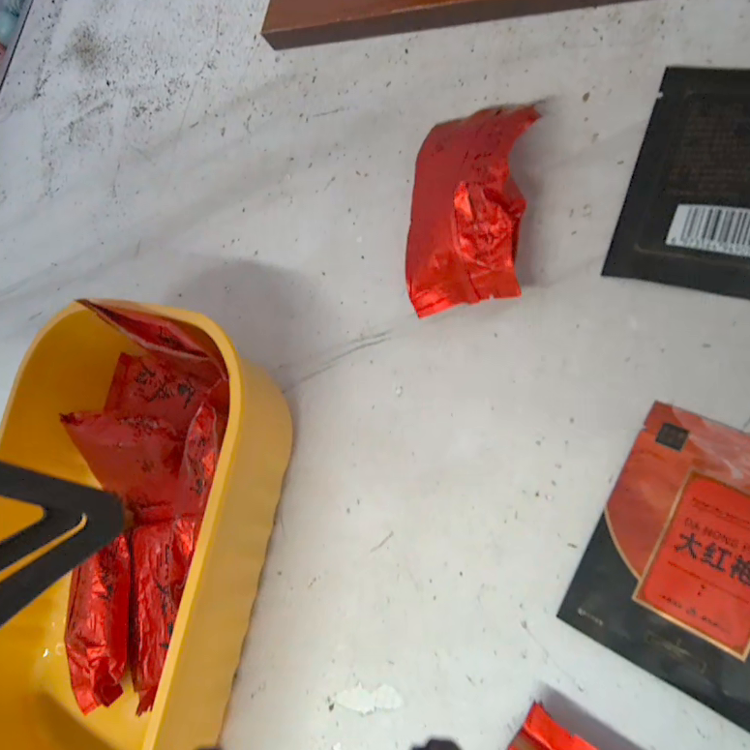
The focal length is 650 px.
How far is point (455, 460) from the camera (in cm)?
29.1
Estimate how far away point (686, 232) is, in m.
0.259
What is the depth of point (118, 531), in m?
0.254
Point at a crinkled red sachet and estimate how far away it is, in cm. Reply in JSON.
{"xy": [466, 196], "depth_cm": 27.9}
